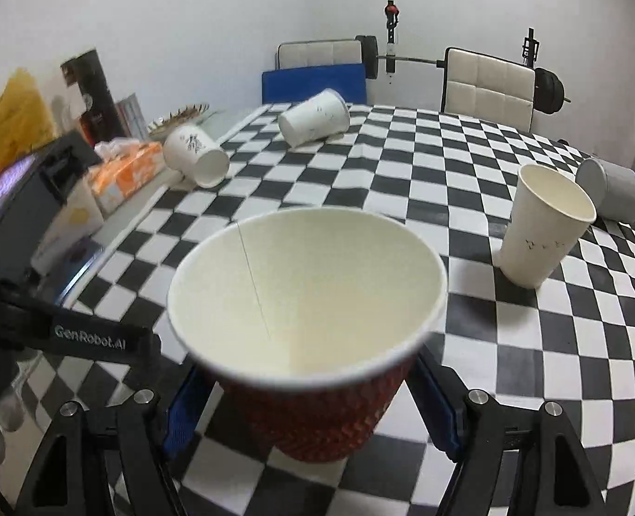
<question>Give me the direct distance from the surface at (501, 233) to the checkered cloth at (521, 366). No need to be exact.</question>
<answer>~15 centimetres</answer>
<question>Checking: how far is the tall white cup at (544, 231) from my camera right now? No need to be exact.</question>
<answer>~16 centimetres</answer>
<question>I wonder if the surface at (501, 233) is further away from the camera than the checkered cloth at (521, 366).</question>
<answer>yes</answer>
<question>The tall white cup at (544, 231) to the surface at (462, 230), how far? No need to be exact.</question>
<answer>~10 centimetres</answer>
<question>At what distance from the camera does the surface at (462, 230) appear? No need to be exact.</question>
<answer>~26 centimetres</answer>
